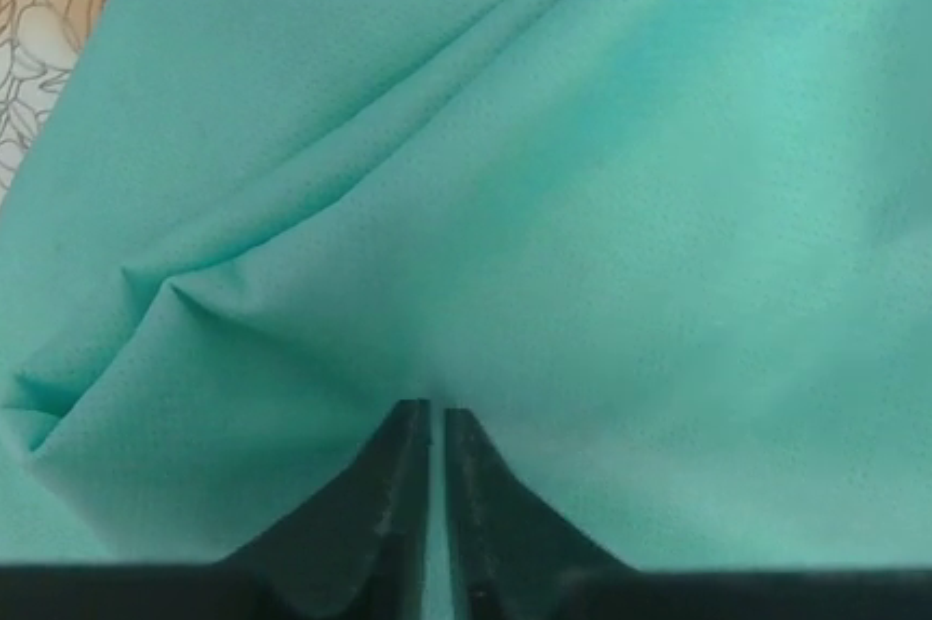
<question>Could you work out how far sideways the hand needs to shift to line up with the cloth at [693, 139]?</question>
<answer>Right by 1.5 in.</answer>
<question>For this image, determine the depth of the cloth at [693, 139].</question>
<answer>4.8 in.</answer>
